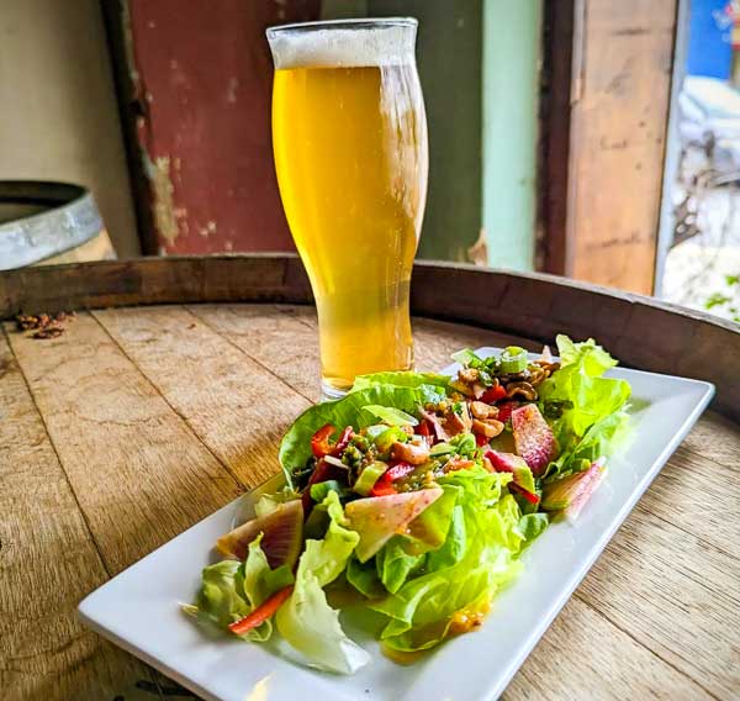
Report the depth value at the surface at (x=380, y=341).
About 0.593 m
How distant is the surface at (x=299, y=354) from the green lettuce leaf at (x=312, y=600)?
About 0.302 m
Has the green lettuce leaf at (x=312, y=600) got more than 0.2 m of space between it and the camera?
Yes
If I drew a straight line from the beer glass at (x=352, y=182) to the salad at (x=413, y=502), how long would it be?
About 0.194 m
Does the salad fall at a range of less than 1 m from the camera?
Yes
Find which of the surface at (x=223, y=336) and the beer glass at (x=352, y=182) lies farther from the camera.
The surface at (x=223, y=336)
